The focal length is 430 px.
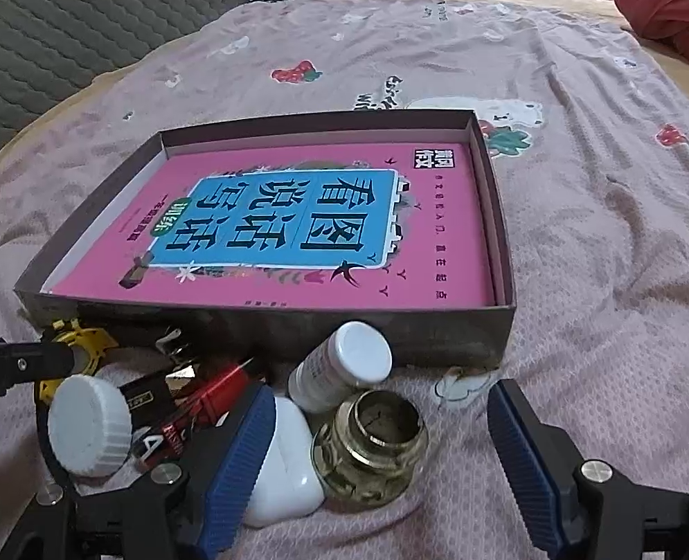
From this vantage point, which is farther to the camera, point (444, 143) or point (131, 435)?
point (444, 143)

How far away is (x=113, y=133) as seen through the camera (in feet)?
1.495

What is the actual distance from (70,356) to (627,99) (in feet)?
1.964

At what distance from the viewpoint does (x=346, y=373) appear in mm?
159

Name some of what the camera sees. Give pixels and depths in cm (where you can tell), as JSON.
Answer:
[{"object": "white earbud case", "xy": [285, 469], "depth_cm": 15.8}, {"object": "white pill bottle", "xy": [347, 364], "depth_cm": 15.9}, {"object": "white-capped bottle", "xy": [88, 424], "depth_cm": 16.4}, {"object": "small glass jar", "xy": [371, 445]}, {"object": "shallow dark box", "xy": [264, 330], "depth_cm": 19.0}, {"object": "pink book", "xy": [318, 271], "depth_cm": 24.2}]

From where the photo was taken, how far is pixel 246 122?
1.196 feet

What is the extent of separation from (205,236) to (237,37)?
62.1cm

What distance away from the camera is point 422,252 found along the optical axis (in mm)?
242

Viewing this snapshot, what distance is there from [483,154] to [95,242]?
11.81 inches

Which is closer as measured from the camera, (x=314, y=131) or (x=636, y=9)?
(x=314, y=131)

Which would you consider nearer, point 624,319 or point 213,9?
point 624,319

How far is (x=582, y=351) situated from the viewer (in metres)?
0.180

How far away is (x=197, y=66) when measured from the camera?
0.610m

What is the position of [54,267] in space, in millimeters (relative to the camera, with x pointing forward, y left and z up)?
(262, 216, 9)

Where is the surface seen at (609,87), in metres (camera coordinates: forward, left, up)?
(0.433, -0.339, 0.254)

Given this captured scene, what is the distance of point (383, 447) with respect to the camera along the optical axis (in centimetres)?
14.0

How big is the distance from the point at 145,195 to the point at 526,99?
1.353 feet

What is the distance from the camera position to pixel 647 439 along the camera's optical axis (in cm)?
14.0
